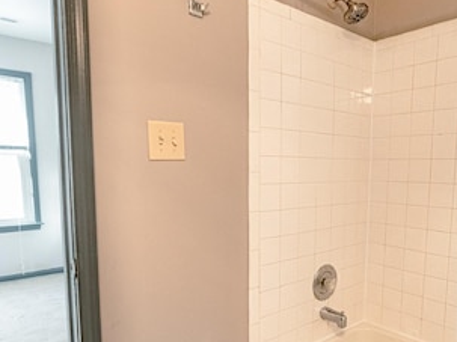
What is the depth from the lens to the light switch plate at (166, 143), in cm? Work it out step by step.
Opposite edges: (166, 121), (166, 161)
Physical size across the line of sight ≈ 13.5 cm
Size in the image = 161 - 121 = 40 px
Focal length ≈ 350 px
Distance from the camera = focal length × physical size / size in the image = 350 × 13.5 / 40 = 118.1 cm
